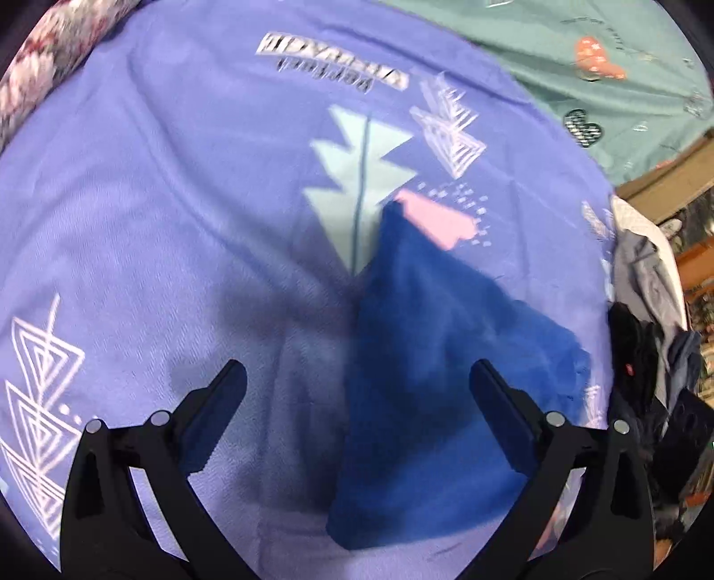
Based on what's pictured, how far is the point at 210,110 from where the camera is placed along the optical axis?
0.168 metres

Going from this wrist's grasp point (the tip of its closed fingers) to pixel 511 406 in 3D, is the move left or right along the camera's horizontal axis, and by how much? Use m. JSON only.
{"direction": "right", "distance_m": 0.053}

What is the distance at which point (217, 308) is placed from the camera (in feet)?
0.453

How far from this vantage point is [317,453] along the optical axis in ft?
0.438

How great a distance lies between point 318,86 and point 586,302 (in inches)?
17.74

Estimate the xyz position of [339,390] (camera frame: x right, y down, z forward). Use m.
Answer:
(-0.010, 0.060, 0.150)

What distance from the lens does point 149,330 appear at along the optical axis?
119mm

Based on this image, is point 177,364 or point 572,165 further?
point 572,165

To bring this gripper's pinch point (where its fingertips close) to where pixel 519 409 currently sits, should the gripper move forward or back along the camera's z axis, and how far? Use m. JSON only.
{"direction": "back", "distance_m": 0.058}

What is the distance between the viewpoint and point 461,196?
24.3cm

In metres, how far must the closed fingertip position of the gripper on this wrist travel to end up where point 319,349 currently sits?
0.030

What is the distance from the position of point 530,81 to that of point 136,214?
0.693 m

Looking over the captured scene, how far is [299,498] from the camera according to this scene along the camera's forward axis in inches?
4.70

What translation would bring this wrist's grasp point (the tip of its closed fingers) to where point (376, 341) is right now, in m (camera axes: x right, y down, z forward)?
(0.011, -0.005, 0.013)

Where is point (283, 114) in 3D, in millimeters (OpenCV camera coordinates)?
(-61, -142, 191)

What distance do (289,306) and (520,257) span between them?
0.787 ft

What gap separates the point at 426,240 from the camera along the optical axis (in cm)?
17.6

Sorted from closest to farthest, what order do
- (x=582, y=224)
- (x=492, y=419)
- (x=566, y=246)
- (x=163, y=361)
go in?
1. (x=492, y=419)
2. (x=163, y=361)
3. (x=566, y=246)
4. (x=582, y=224)

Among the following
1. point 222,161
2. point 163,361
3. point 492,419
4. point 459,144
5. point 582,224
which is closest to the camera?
point 492,419

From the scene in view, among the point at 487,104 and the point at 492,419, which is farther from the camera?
the point at 487,104

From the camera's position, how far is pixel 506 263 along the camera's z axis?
24.2 cm

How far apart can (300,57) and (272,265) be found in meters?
0.227

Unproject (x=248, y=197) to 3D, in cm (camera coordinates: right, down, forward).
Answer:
(-7.0, -5.7, 16.2)

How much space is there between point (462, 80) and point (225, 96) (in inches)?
13.36

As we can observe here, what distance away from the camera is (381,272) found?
161mm

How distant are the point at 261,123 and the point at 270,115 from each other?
0.041 feet
